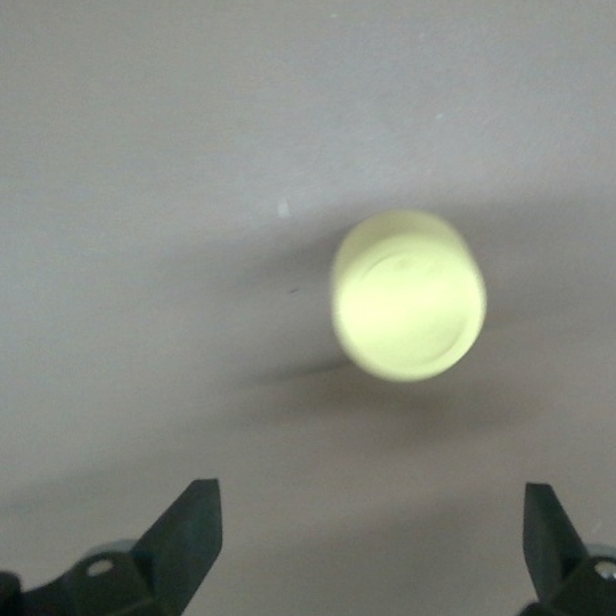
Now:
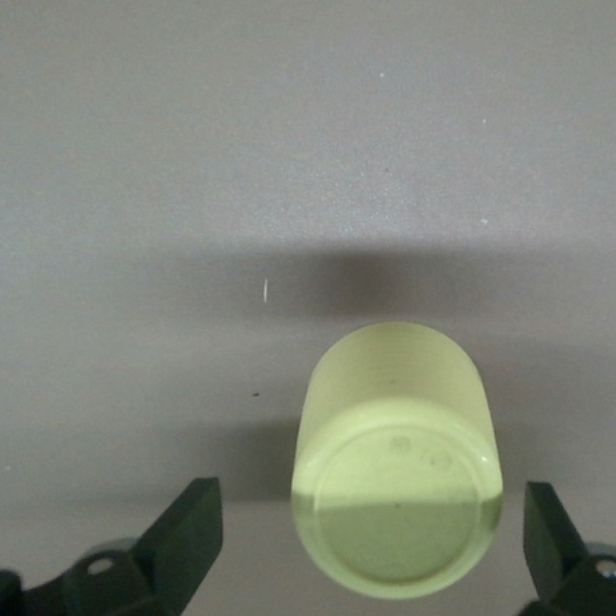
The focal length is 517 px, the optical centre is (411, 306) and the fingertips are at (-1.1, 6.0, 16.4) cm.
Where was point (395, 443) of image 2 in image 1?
[400, 264]
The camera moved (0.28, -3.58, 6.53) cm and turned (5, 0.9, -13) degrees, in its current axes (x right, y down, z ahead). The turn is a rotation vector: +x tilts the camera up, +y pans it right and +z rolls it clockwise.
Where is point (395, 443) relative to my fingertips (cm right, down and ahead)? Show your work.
Same point in image 1: (400, 264)
Lens distortion: small
Without the rotation = (400, 264) rotated by (-5, -0.9, 13) degrees = (397, 307)
Parallax in y = 307 − 443 = -136 px
Pixels from centre = 307 − 306 = 1 px
Depth = (focal length × move down − pixels from centre × move ahead) ÷ parallax = (517 × (-3.58) − 1 × 6.53) ÷ (-136) = (-1850.86 − 6.53) ÷ (-136) = -1857.39 ÷ (-136) = 13.7 cm
Right of the camera = (x − centre x) × depth ÷ focal length = (395 − 411) × 13.7 ÷ 517 = -0.4 cm
Down from the camera = (y − centre y) × depth ÷ focal length = (443 − 306) × 13.7 ÷ 517 = 3.6 cm
From the fingertips = (right, down, depth) − fingertips = (-0.4, 3.6, 13.7) − (-1.1, 6.0, 16.4) = (0.7, -2.4, -2.7) cm
Between the fingers? no
